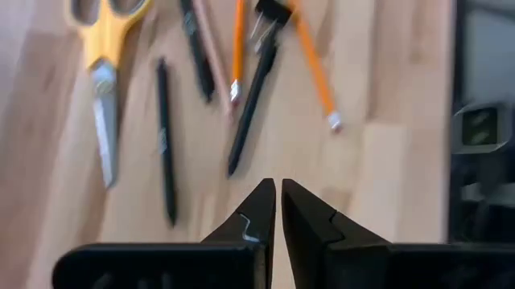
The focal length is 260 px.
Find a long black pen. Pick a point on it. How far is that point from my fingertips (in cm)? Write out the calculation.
Where the fingertips would meet: at (283, 192), depth ≈ 11.0 cm
Long black pen: at (269, 51), depth ≈ 24.7 cm
Ahead = object depth - fingertip depth = 24.7 - 11.0 = 13.7 cm
Right of the fingertips ≈ -0.1 cm
Down from the fingertips ≈ -11.0 cm
Straight-line distance = √(ahead² + right² + down²) = √(13.7² + (-0.1)² + (-11.0)²) = 17.6 cm
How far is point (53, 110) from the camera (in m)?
0.215
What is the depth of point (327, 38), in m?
0.263
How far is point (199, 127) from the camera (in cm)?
23.4
